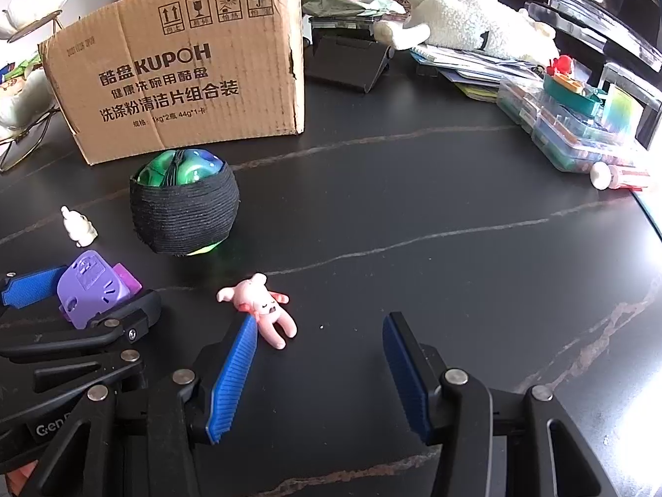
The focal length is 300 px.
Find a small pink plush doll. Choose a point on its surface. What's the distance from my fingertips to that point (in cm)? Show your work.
Where the fingertips would meet: pixel (320, 320), depth ≈ 12.9 cm
Small pink plush doll: pixel (251, 297), depth ≈ 13.7 cm
Ahead = object depth − fingertip depth = 13.7 − 12.9 = 0.8 cm
Right of the fingertips ≈ -3.2 cm
Down from the fingertips ≈ -0.8 cm
Distance = √(ahead² + right² + down²) = √(0.8² + (-3.2)² + (-0.8)²) = 3.4 cm
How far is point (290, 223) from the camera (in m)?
0.188
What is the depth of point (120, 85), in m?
0.190
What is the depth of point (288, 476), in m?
0.097
